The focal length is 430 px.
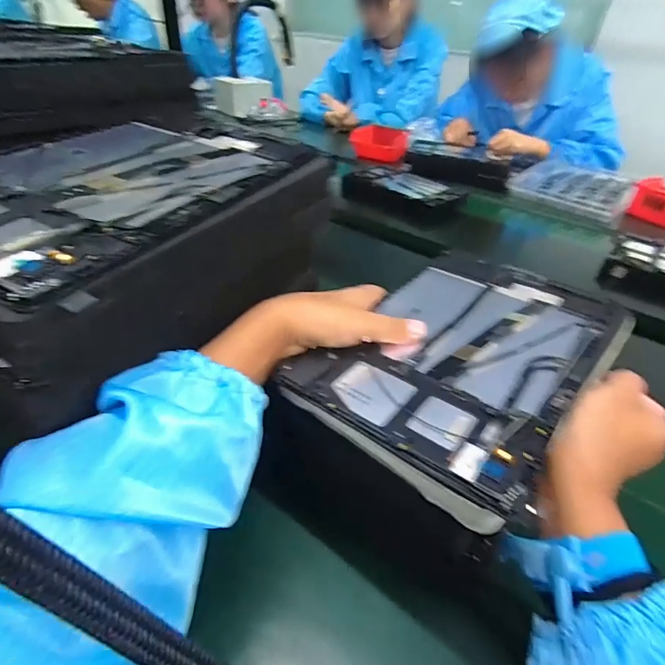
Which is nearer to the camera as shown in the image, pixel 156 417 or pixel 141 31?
pixel 156 417

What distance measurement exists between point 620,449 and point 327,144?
4.348ft

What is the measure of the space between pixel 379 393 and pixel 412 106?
1.31 metres

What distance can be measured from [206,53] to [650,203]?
1.74m

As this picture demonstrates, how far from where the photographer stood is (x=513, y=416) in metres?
0.24

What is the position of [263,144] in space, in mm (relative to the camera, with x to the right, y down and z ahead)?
(-52, -142, 322)

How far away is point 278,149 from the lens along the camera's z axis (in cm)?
31.4

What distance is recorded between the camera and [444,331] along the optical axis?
0.31 metres

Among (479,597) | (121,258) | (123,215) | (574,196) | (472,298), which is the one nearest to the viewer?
(121,258)

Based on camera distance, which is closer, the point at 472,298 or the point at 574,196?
the point at 472,298

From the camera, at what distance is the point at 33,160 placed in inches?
10.19

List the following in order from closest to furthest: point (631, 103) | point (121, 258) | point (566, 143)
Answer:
point (121, 258)
point (566, 143)
point (631, 103)

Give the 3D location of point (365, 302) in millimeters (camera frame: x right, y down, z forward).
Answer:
(23, -22, 309)

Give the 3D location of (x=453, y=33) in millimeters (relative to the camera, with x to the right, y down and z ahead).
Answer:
(610, -1502, 2153)

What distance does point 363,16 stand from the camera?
132.2cm

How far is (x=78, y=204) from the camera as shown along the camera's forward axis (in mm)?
223

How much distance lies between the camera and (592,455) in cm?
23.4

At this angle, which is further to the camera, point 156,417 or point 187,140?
point 187,140

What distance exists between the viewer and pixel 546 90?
1125 millimetres

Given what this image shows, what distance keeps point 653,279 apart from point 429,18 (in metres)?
2.13

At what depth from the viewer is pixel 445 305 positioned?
33.9 centimetres

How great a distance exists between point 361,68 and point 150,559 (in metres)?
1.65

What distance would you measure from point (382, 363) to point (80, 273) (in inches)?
6.83
